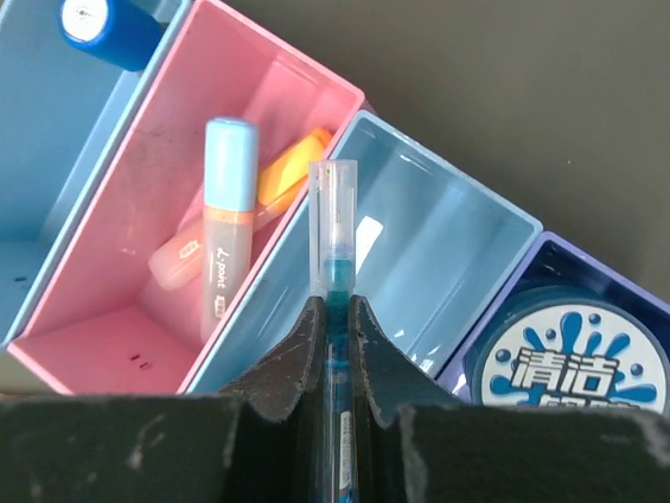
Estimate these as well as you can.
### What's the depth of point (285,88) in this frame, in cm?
Estimated at 23.2 cm.

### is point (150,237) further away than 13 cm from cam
yes

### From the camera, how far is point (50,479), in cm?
3.1 cm.

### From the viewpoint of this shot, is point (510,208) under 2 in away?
no

